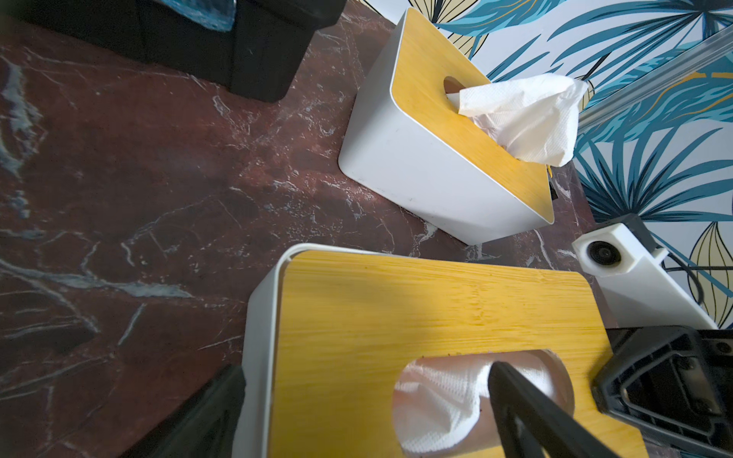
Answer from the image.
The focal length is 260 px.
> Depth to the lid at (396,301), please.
12.2 cm
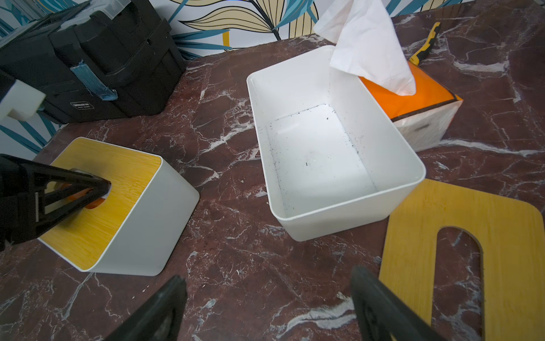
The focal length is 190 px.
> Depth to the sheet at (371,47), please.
19.5 cm
